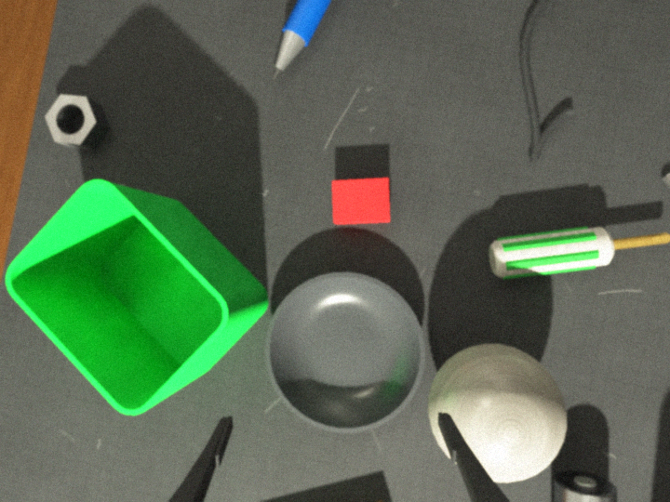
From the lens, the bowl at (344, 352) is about 30.9 cm away.
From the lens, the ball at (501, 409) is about 23.3 cm away.
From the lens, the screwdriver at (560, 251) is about 27.6 cm away.
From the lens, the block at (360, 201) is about 29.6 cm away.
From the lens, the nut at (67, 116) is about 32.8 cm away.
